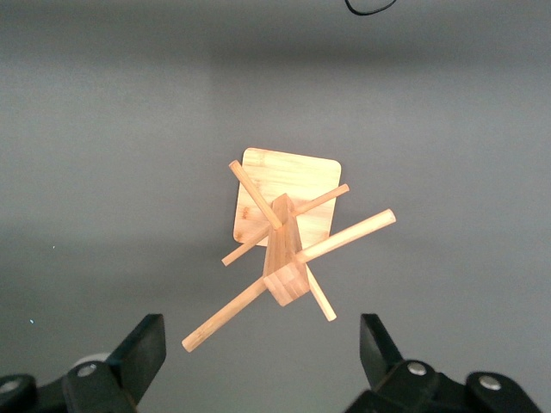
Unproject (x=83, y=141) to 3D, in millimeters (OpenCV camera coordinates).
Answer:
(-328, -111, 555)

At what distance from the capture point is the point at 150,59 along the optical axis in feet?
1.747

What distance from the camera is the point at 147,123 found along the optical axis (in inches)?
21.64

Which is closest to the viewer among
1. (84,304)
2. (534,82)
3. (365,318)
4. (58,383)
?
(58,383)

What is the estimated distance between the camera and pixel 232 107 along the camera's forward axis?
54.5 centimetres

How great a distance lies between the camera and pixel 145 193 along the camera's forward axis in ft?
1.869

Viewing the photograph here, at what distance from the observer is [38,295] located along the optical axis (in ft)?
1.974

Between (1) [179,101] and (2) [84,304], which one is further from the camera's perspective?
(2) [84,304]

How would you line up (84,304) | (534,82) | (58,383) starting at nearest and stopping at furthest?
(58,383) < (534,82) < (84,304)

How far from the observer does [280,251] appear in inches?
10.43

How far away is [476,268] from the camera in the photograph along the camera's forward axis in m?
0.590

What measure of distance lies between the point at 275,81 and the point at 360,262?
1.120 ft

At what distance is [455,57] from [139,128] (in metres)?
0.526

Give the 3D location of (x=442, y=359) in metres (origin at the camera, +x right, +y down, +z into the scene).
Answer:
(0.310, 0.285, 0.621)

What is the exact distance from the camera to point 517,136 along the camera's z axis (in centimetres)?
55.0

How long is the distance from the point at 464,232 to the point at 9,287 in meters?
0.821

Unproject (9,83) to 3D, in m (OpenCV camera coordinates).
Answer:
(-0.439, -0.203, 0.540)

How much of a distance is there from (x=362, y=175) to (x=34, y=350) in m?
0.683

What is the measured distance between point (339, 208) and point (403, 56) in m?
0.266

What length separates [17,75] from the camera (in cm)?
53.7

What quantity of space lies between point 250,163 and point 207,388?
1.432ft

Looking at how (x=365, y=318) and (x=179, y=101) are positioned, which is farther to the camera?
(x=179, y=101)

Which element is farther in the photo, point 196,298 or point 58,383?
point 196,298
